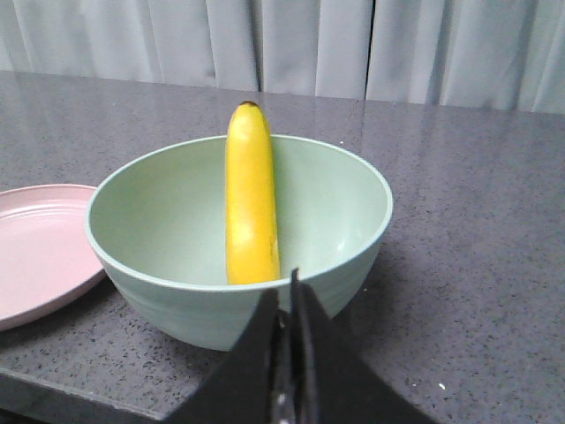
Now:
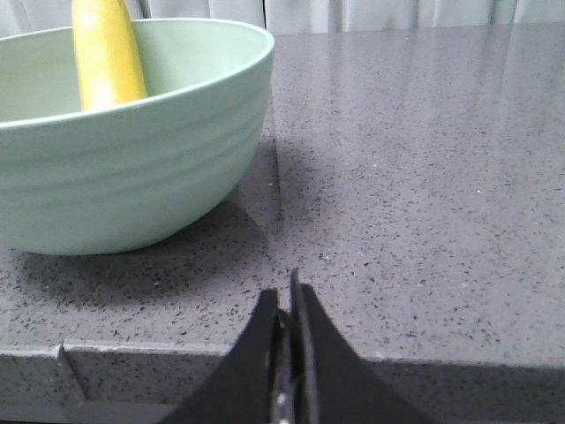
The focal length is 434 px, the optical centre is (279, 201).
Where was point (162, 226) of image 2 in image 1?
hidden
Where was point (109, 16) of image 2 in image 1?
[256, 141]
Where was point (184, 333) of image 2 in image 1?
out of view
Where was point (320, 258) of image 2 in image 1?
[406, 383]
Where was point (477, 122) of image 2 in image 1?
[563, 249]
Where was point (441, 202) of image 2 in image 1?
[519, 343]
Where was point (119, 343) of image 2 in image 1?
out of view
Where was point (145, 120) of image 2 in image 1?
hidden
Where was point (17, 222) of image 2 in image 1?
[192, 334]
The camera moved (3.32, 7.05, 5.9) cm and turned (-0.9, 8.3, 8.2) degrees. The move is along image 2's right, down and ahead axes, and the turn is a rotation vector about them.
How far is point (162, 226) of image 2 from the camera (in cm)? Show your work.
Match in image 1: hidden, so can't triangulate
Estimated depth ≈ 21.1 cm
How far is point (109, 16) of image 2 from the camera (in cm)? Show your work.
Match in image 1: (256, 141)
Lens distortion: small
Corrected for the turn = (256, 141) rotated by (0.9, -8.3, -8.2) degrees = (183, 141)
Shift in y = 141 - 16 = 125 px
Pixels from centre = 141 - 201 = -60 px
Depth = (focal length × move down - pixels from centre × move ahead) / shift = (434 × 7.05 - (-60) × 5.9) / 125 = (3059.7 - (-354)) / 125 = 3413.7 / 125 = 27.3 cm
